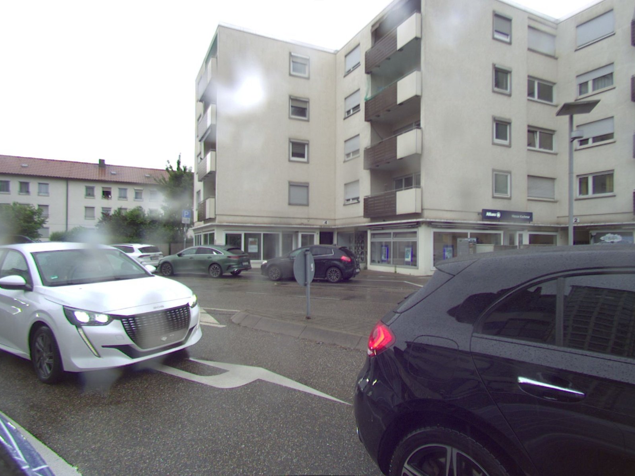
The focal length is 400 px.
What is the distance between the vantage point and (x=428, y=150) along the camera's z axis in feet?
62.1

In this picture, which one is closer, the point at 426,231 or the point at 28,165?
the point at 426,231

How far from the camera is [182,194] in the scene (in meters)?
37.6

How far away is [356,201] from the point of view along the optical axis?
80.4 ft

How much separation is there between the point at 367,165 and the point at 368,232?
3.76 m

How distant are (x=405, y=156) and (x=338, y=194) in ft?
25.9

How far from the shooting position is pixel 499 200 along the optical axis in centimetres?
2095

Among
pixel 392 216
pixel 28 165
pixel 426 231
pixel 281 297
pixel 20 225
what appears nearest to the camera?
pixel 281 297

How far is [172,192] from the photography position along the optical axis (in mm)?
36940

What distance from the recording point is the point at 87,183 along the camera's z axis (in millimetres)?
51139

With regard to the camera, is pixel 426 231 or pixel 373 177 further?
pixel 373 177

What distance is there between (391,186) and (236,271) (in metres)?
11.1

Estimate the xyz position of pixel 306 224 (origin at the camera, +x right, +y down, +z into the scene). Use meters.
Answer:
(-0.68, -0.86, 26.16)

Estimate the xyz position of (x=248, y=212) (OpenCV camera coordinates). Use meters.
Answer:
(-4.23, -1.56, 24.37)

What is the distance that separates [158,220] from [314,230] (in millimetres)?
18583

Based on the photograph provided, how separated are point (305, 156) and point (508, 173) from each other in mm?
15266

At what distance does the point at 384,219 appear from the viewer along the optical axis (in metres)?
21.7

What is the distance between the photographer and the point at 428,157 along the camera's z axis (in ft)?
61.8

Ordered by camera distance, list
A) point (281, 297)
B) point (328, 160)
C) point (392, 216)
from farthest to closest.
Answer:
1. point (328, 160)
2. point (392, 216)
3. point (281, 297)

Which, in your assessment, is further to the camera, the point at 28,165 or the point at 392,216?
the point at 28,165

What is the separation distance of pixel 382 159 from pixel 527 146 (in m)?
8.01

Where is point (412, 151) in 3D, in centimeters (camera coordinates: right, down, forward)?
(458, -402, 1895)

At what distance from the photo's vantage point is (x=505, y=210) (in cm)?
2064
